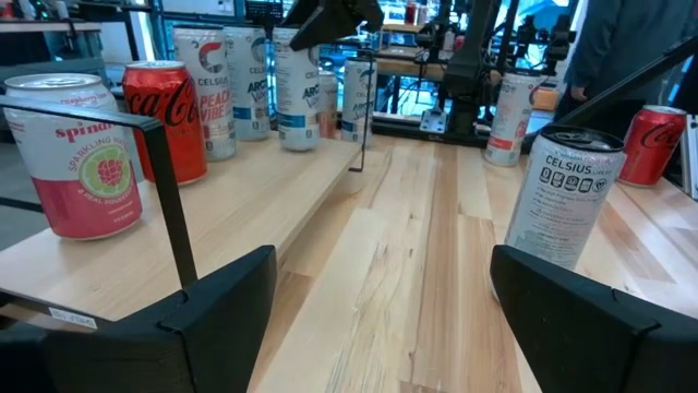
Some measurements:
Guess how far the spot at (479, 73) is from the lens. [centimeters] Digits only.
65.4

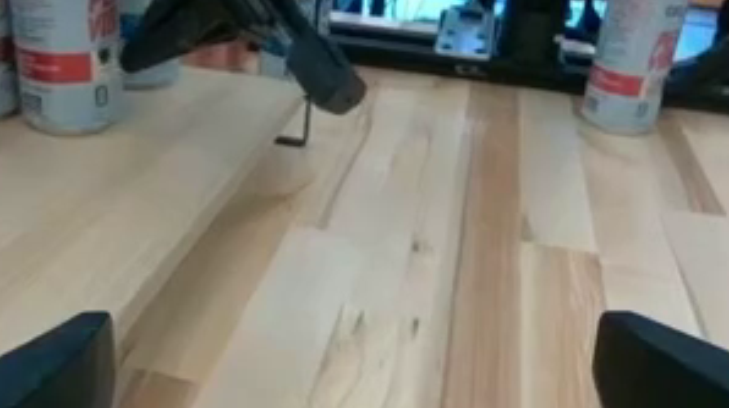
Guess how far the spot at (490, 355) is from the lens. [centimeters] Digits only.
37.4

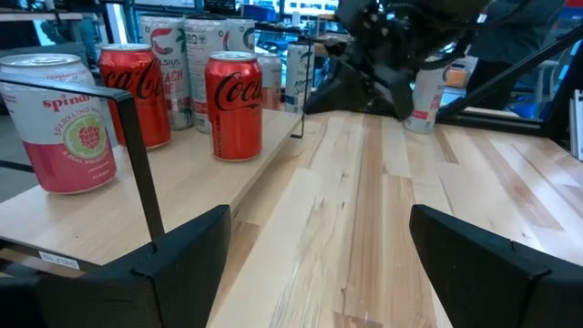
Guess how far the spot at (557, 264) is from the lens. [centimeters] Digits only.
6.2

